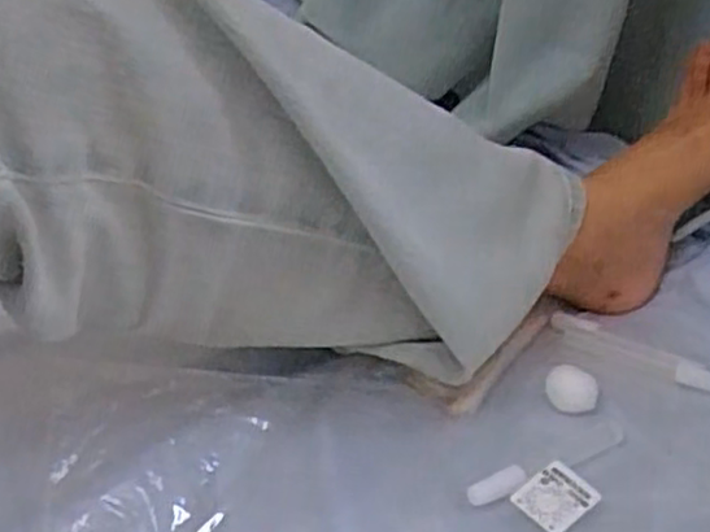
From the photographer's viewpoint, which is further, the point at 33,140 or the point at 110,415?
the point at 110,415

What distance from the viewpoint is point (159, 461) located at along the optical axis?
429mm

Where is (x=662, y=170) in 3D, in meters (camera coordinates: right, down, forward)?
(0.198, -0.061, 0.555)

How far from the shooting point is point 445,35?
0.697 m

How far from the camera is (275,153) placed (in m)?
0.384

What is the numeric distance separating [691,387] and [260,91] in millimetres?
314

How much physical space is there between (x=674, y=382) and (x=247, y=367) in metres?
0.253

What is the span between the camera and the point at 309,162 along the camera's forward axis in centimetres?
39.9

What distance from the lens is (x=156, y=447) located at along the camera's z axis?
17.16 inches

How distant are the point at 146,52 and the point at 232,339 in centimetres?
16.6

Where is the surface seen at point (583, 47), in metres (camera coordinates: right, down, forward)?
(0.156, -0.150, 0.591)

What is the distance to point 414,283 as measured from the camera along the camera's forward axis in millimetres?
456

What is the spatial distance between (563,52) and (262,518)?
0.386m

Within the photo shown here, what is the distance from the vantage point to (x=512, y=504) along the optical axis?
42.2 centimetres

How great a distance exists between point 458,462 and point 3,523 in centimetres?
22.2

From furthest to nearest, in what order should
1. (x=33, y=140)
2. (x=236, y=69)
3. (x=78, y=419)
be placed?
(x=78, y=419), (x=236, y=69), (x=33, y=140)

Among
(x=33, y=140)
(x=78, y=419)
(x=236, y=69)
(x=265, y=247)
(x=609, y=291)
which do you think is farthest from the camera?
(x=609, y=291)

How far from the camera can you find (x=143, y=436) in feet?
1.443

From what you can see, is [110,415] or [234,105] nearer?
[234,105]

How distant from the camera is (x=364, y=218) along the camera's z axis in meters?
0.428

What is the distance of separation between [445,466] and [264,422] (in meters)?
0.098

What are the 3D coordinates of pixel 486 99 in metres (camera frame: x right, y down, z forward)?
(0.107, -0.137, 0.710)
